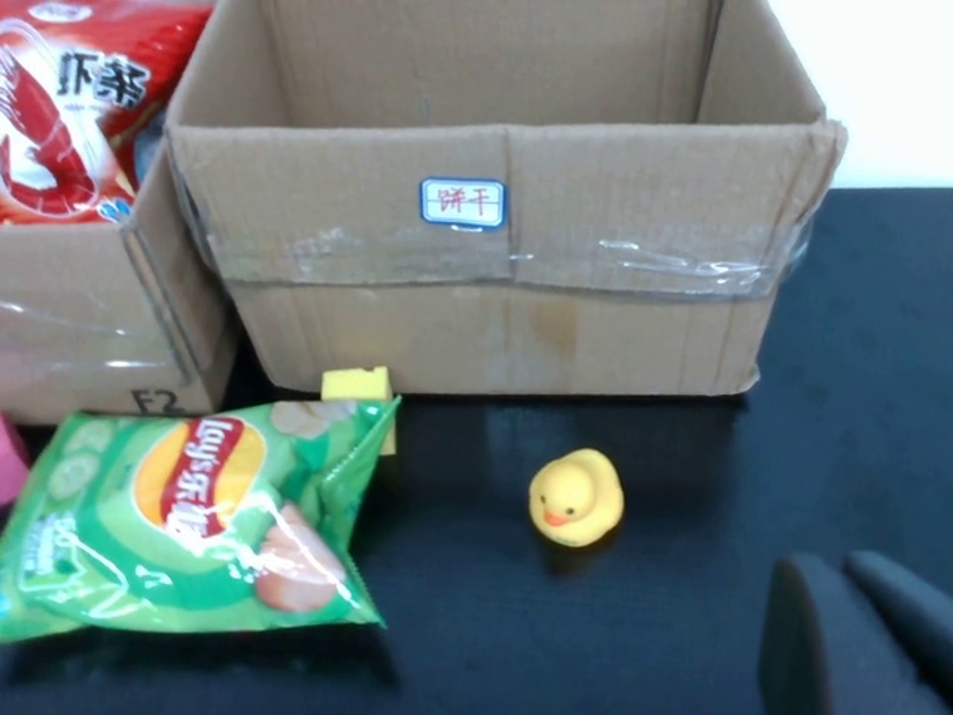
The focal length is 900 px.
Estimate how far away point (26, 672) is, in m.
0.435
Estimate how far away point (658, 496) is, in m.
0.480
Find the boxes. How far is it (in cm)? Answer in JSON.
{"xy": [492, 321], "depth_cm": 47.5}
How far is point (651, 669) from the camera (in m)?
0.420
